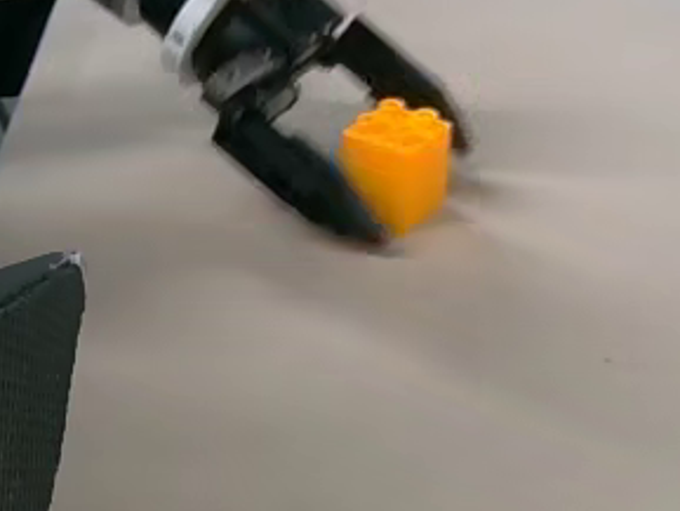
Is the camera more than 3.6 cm away from the point at 5,483?
yes
What's the camera's distance to the point at 337,328? Roughly is fine. Reply in plain English.
31 cm.
am i right that the point at 60,420 is further from camera than the point at 443,314
no
Give me the depth of the point at 307,151. Roughly is fine. Reply in plain English.
The depth is 34 cm.
depth of the point at 497,250
Roughly is fine. Reply in plain English.
35 cm or so.
From the camera, how far is the point at 22,488? Roughly is fine. Reply in plain English.
It's 8 cm away.
Quick check: how far is the point at 307,151 from the point at 60,420? Roughly is fine. Reply in plain English.
The distance is about 26 cm.
